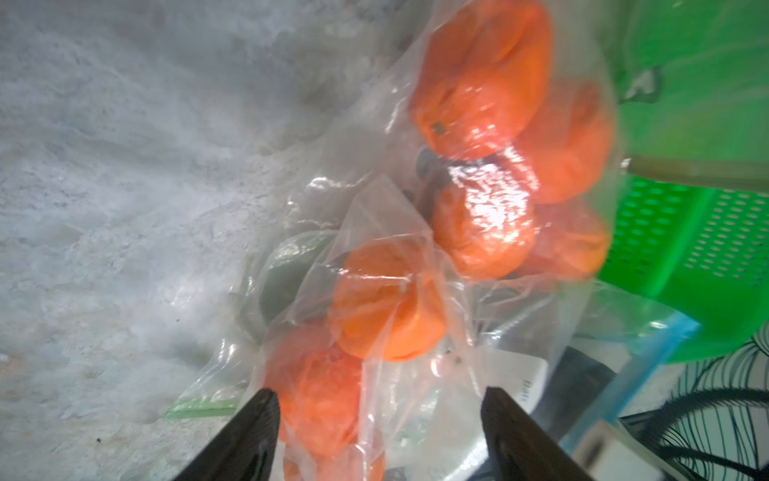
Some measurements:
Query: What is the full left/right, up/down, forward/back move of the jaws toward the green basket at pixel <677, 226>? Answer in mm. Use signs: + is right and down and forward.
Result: (188, -22, 94)
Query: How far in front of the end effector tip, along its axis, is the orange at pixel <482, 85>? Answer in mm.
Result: 85
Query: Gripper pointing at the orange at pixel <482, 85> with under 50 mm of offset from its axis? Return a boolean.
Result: False
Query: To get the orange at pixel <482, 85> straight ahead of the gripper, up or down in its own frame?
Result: up
